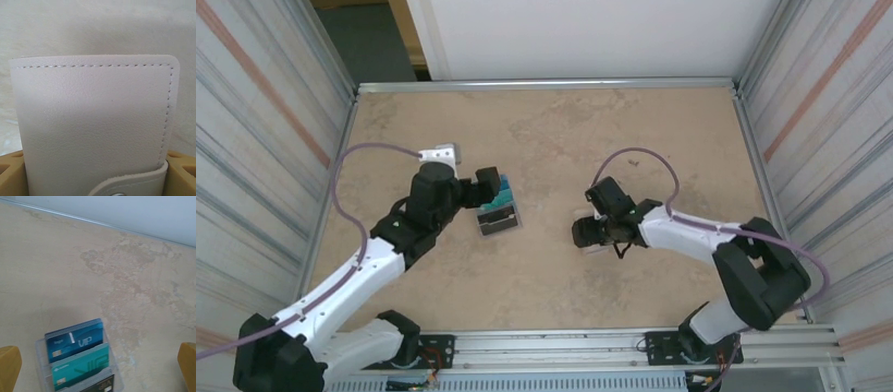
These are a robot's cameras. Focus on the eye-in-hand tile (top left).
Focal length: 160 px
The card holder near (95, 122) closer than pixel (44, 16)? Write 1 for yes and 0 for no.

1

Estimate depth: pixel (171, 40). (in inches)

4.1 inches.

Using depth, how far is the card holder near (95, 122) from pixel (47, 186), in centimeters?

About 3.3 centimeters, straight-line.

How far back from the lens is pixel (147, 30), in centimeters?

It's roughly 10.7 centimeters from the lens.

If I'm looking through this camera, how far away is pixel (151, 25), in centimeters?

10.7 centimeters from the camera.

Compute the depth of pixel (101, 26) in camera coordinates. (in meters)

Its depth is about 0.113 meters.

